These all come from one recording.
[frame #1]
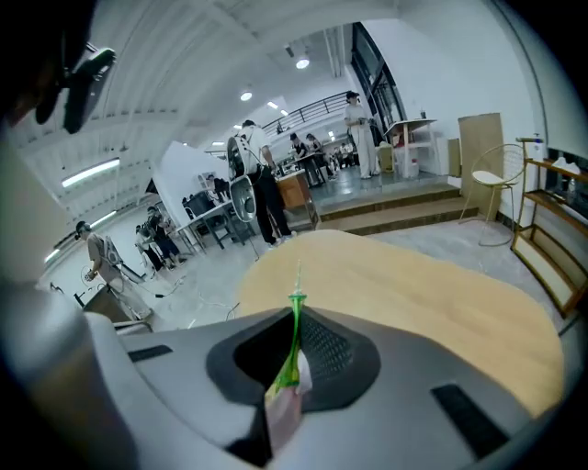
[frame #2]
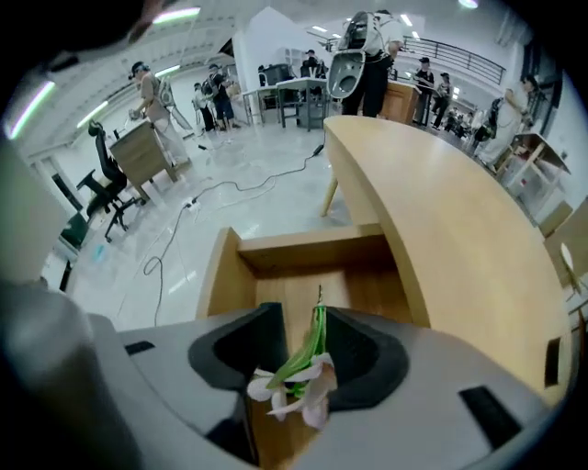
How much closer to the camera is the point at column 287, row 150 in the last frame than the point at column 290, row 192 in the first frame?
0.26 metres.
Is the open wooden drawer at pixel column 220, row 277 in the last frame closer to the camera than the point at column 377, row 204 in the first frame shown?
Yes.
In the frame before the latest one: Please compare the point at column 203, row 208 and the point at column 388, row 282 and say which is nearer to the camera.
The point at column 388, row 282.
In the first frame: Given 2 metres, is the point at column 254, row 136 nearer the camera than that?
Yes.
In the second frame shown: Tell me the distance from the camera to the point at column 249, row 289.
Approximately 0.17 metres.
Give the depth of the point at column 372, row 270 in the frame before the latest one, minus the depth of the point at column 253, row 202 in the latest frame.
-0.48 metres.
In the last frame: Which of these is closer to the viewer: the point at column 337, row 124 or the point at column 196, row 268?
The point at column 337, row 124.
